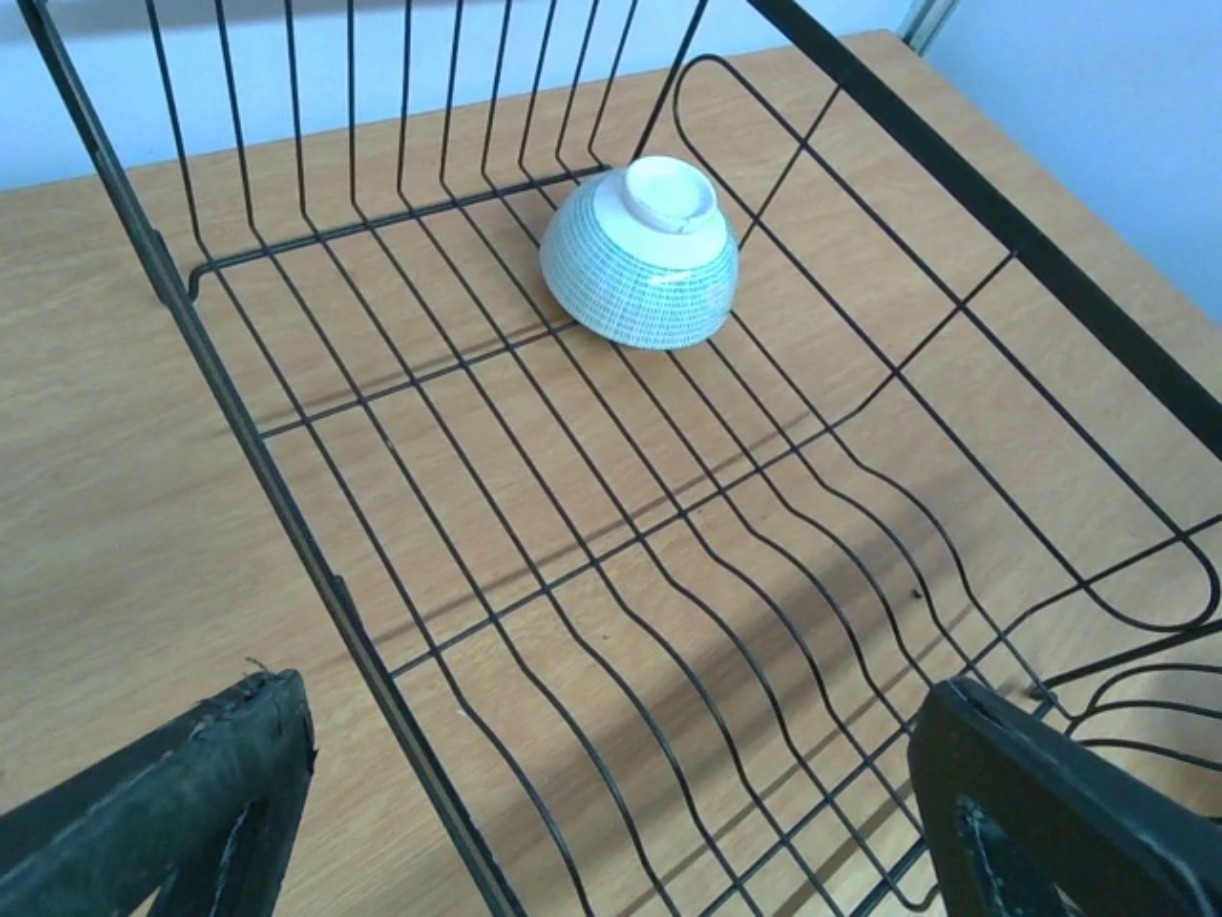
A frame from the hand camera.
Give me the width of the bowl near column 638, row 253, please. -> Something like 9.7 centimeters.
